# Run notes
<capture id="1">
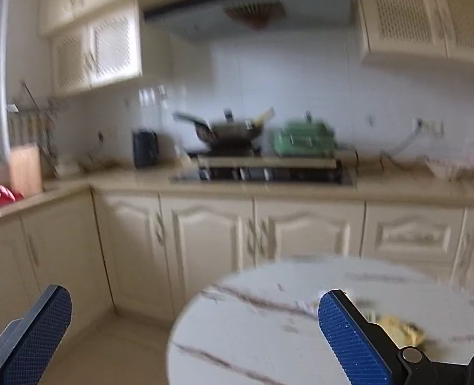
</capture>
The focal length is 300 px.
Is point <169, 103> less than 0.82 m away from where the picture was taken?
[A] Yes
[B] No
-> B
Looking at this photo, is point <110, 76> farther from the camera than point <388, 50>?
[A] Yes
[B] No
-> A
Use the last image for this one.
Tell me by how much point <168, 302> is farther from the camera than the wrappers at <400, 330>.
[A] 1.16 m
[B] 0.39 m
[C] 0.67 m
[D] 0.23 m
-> A
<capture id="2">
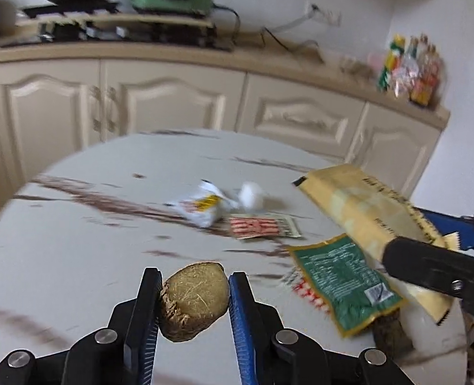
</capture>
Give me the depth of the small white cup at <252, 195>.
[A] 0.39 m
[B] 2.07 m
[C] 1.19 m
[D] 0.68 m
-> A
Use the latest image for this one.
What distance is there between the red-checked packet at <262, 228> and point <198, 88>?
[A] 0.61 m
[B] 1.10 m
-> A
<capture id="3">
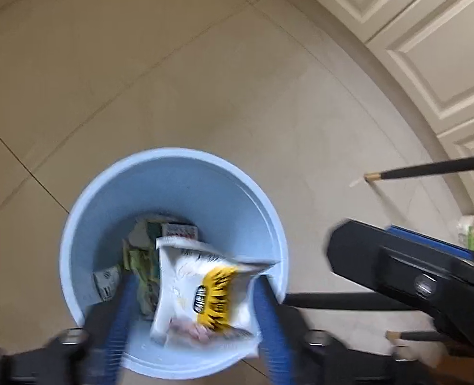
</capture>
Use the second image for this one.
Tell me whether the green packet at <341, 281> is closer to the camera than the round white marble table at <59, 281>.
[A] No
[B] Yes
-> A
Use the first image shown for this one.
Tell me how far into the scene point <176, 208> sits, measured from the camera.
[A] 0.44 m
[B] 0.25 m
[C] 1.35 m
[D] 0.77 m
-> C
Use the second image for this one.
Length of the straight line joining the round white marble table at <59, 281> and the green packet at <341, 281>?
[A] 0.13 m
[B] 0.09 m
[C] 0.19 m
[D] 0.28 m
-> D
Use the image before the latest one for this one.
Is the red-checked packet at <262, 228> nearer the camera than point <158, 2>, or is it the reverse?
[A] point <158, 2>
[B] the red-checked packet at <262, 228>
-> B
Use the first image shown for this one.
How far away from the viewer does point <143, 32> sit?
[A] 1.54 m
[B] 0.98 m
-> A
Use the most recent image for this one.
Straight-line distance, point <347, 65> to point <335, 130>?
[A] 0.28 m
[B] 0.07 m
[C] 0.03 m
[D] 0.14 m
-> A
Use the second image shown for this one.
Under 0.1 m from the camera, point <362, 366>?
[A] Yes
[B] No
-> A
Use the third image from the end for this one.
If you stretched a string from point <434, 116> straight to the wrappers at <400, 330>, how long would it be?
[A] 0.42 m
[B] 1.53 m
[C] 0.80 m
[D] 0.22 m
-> B
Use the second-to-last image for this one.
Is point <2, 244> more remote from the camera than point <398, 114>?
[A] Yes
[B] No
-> B
